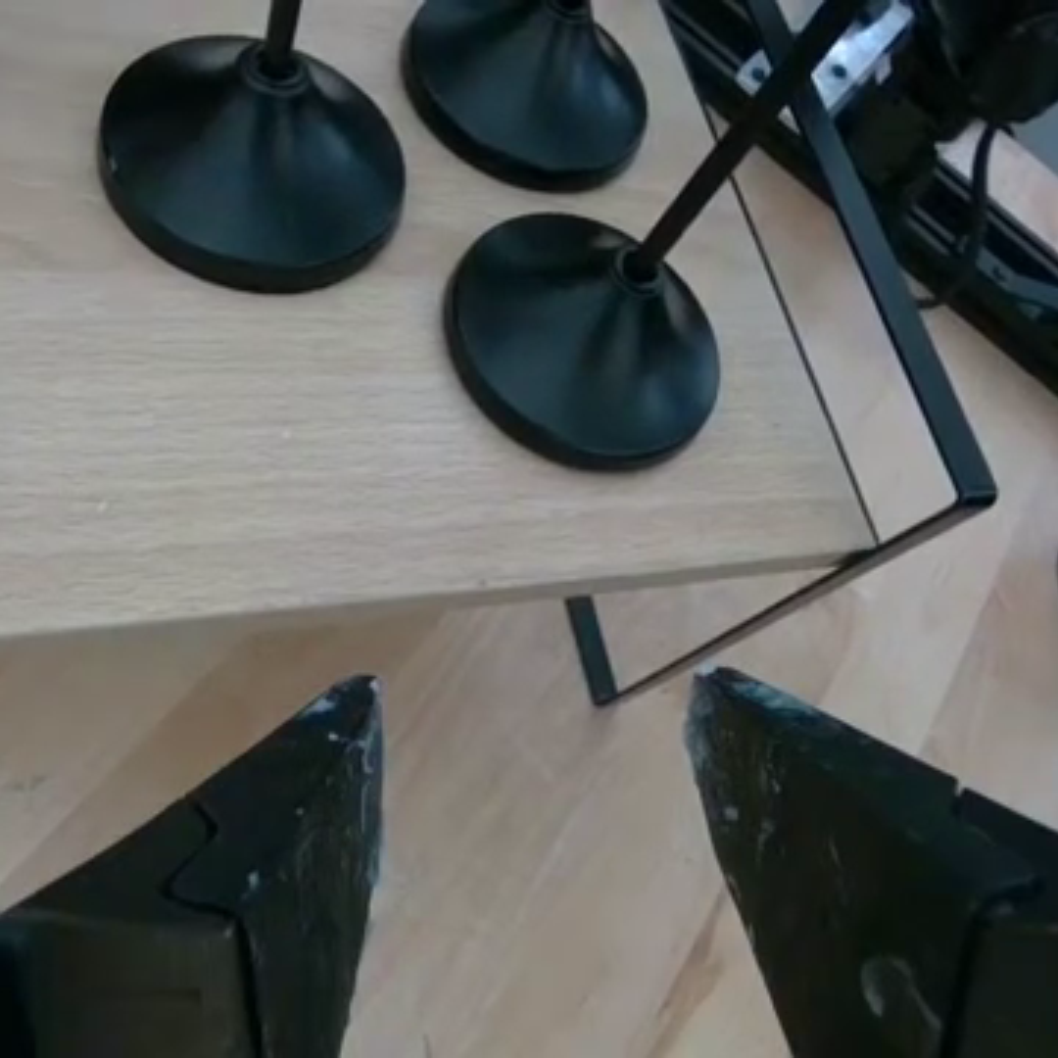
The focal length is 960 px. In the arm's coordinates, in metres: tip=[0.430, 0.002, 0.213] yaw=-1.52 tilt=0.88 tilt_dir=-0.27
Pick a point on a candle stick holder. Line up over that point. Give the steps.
Candle stick holder: at (248, 148)
Spot straight below the gripper: (358, 818)
Offset right in the image ≈ -0.035 m
Offset up in the image ≈ 0.134 m
Image right, in the arm's axes = (cos(yaw), sin(yaw)) = (cos(-1.52), sin(-1.52)) = (0.051, -0.999)
Image up, in the arm's axes = (-sin(yaw), cos(yaw)) = (0.999, 0.051)
Move = offset right × image right + offset up × image up = -0.035 × (0.051, -0.999) + 0.134 × (0.999, 0.051) = (0.132, 0.042) m
Target = tip + move = (0.430, 0.002) + (0.132, 0.042) = (0.562, 0.044) m
Length of the move = √(0.132² + 0.042²) = 0.139 m
Lined up before moving (within 0.02 m)? 0.139 ≥ 0.02, so no
